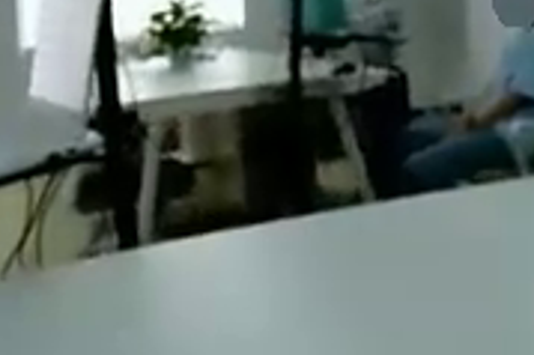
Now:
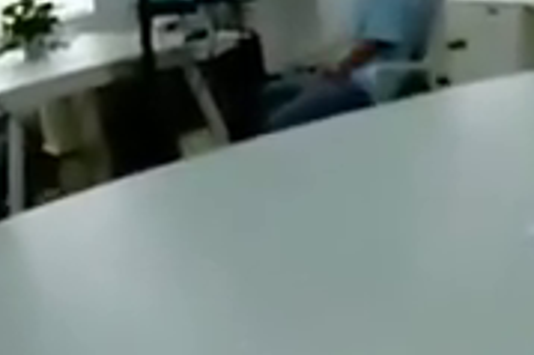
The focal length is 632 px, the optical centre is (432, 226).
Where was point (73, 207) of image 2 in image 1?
[197, 247]
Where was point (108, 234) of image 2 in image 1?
[229, 282]
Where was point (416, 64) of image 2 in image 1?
out of view
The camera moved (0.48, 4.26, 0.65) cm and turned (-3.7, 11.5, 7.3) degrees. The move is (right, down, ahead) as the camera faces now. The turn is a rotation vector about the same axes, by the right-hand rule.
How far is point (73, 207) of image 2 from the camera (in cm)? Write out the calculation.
Same point in image 1: (197, 247)
Lens distortion: too large to triangulate
Depth ~ 60.9 cm
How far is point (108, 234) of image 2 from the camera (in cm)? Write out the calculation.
Same point in image 1: (229, 282)
Lens distortion: too large to triangulate
Depth ~ 54.0 cm
